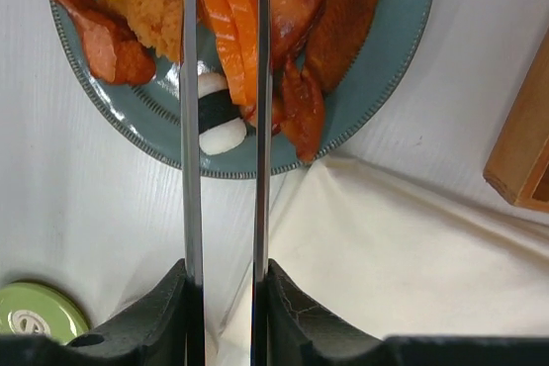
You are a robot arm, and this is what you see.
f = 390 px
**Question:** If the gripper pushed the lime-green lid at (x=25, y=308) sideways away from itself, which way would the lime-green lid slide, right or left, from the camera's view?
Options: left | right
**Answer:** left

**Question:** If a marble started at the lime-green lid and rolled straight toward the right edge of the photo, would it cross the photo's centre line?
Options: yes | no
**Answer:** yes

